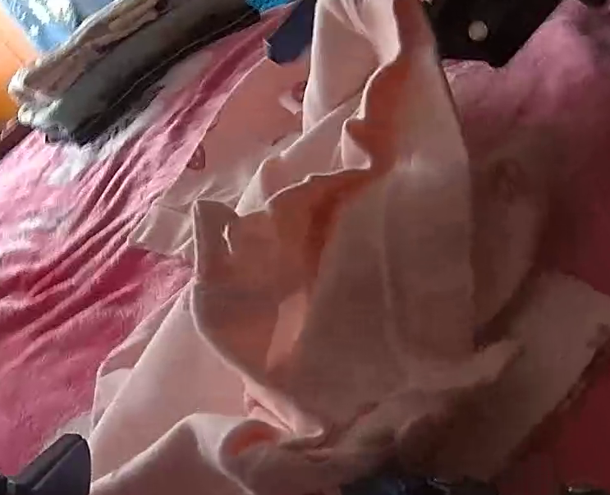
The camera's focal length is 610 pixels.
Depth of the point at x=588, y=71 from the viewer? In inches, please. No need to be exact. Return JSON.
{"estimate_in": 10}
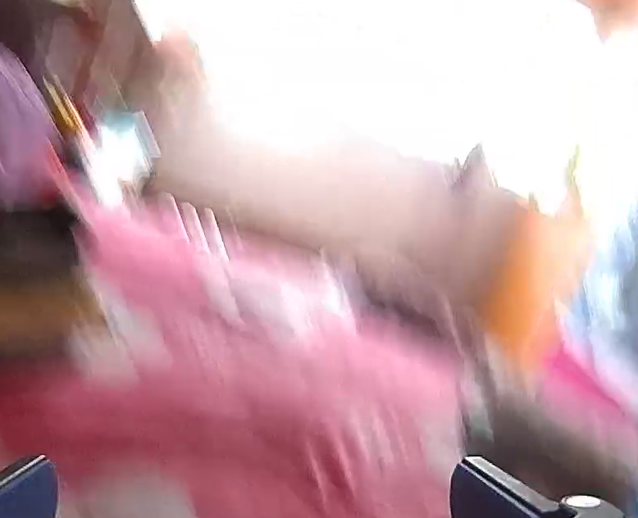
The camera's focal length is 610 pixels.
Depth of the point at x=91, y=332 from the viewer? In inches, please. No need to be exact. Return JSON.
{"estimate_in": 24}
